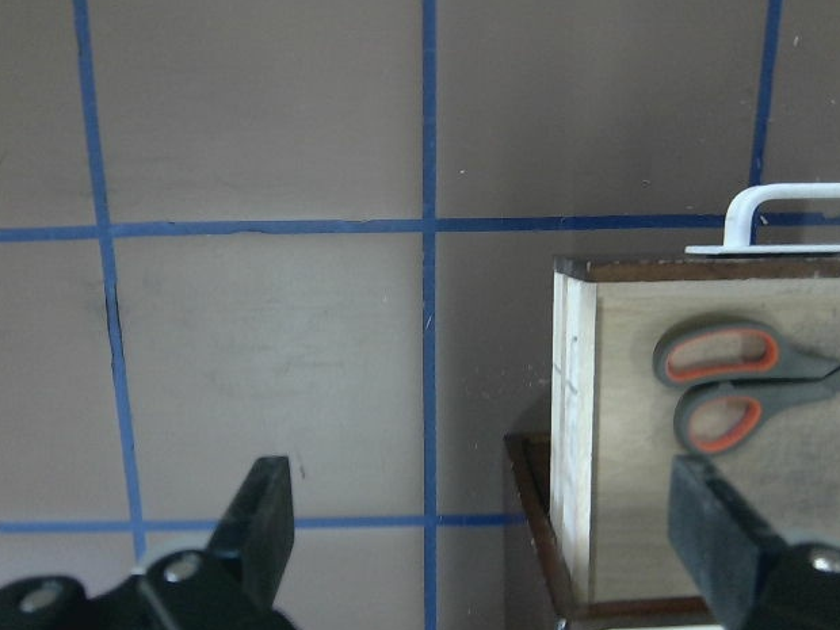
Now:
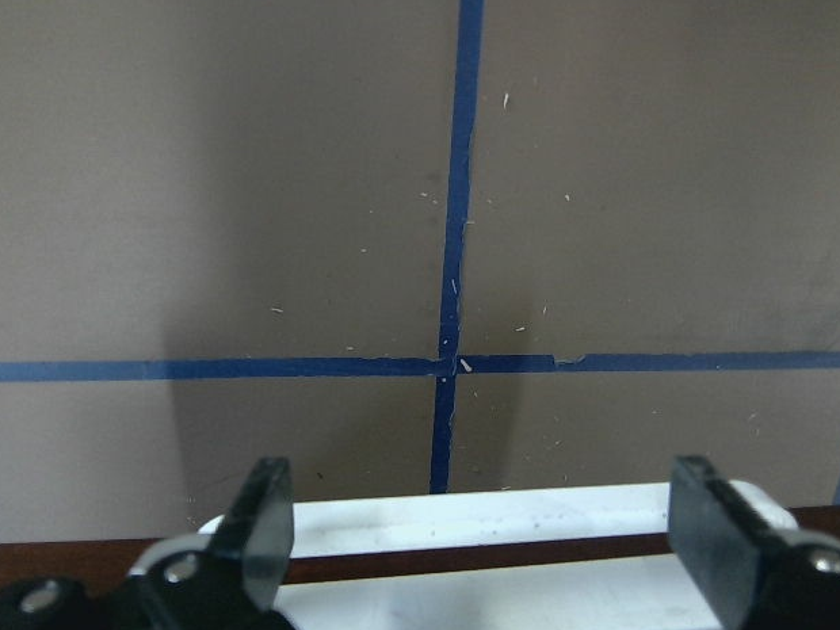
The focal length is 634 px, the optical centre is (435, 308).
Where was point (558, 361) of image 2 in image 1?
[826, 216]
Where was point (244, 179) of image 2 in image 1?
[634, 96]
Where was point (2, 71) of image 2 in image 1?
[508, 37]
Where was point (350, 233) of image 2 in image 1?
[694, 128]
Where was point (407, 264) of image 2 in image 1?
[728, 149]
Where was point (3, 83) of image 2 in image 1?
[507, 44]
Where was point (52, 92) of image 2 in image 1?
[533, 48]
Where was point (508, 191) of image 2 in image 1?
[794, 98]
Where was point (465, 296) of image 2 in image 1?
[765, 170]
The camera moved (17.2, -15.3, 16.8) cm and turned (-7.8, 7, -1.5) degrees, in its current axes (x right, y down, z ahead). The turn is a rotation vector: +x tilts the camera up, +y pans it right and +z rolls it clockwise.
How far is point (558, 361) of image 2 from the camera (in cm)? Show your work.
Match in image 1: (826, 216)
Lens distortion: small
With the camera's turn undone = (826, 216) rotated by (7.8, -7, 1.5) degrees = (738, 144)
Disparity in y = 144 - 361 = -217 px
Pixels from centre = 144 - 308 = -164 px
Depth = (focal length * move down - pixels from centre * move ahead) / disparity = (634 * (-15.3) - (-164) * 16.8) / (-217) = (-9700.2 - (-2755.2)) / (-217) = -6945 / (-217) = 32.0 cm
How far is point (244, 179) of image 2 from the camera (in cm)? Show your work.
Match in image 1: (634, 96)
Lens distortion: small
With the camera's turn undone = (634, 96) rotated by (7.8, -7, 1.5) degrees = (567, 8)
Disparity in x = 567 - 244 = 323 px
Pixels from centre = 567 - 435 = 132 px
Depth = (focal length * move right - pixels from centre * move ahead) / disparity = (634 * 17.2 - 132 * 16.8) / 323 = (10904.8 - 2217.6) / 323 = 8687.2 / 323 = 26.9 cm
